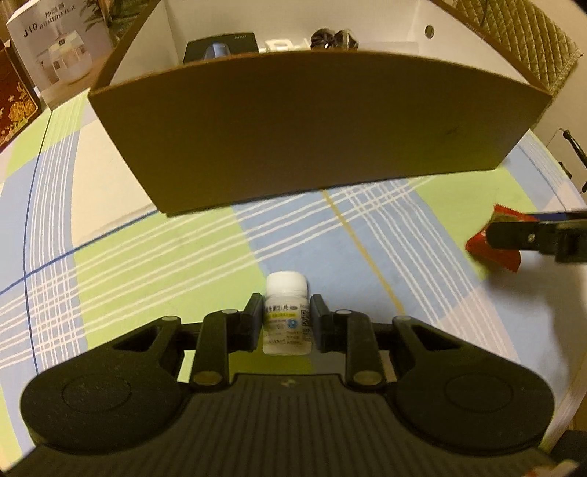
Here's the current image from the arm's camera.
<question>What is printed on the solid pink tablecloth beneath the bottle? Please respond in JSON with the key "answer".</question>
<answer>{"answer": "The tablecloth is not solid pink; it has a pattern of stripes and blocks in colours such as green, blue and white."}</answer>
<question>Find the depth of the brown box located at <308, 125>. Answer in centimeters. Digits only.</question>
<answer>15</answer>
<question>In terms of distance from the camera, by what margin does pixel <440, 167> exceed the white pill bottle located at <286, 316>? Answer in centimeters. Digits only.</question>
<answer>8</answer>
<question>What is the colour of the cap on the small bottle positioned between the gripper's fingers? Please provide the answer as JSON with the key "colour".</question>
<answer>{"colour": "white"}</answer>
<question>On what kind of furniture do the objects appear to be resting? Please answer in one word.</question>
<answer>Table</answer>
